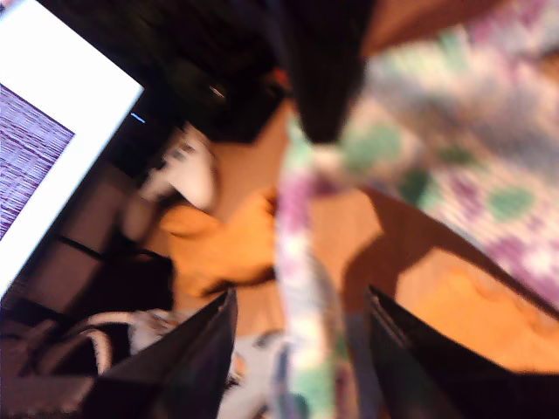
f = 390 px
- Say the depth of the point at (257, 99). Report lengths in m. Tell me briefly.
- The depth at the point at (257, 99) is 0.483 metres.
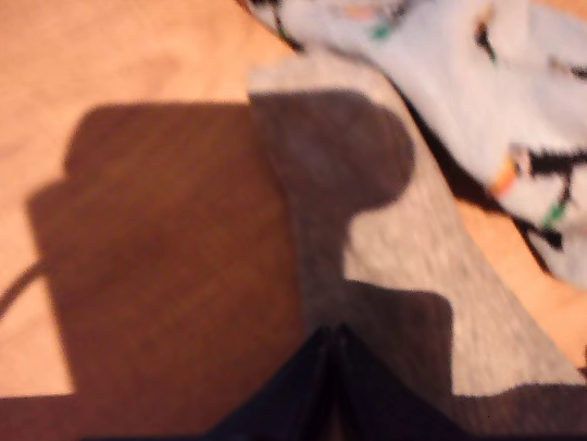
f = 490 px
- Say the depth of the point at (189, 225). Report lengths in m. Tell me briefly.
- The depth at the point at (189, 225) is 0.141 metres.
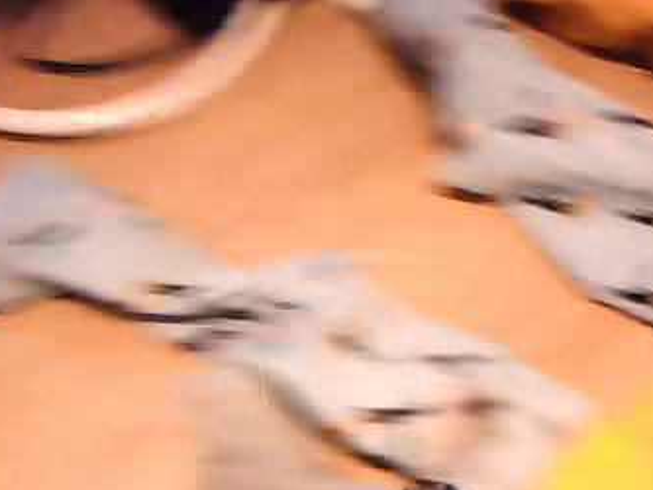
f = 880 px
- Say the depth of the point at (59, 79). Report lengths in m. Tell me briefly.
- The depth at the point at (59, 79) is 0.471 metres.
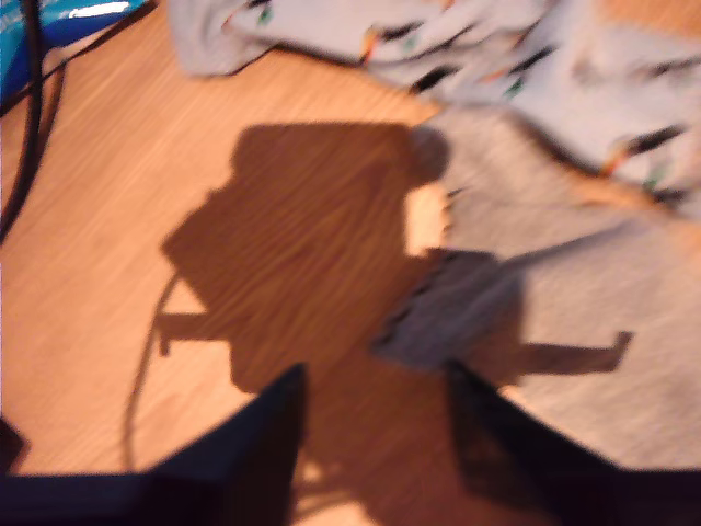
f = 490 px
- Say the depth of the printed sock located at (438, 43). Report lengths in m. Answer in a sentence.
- The depth at the printed sock located at (438, 43) is 0.201 metres.
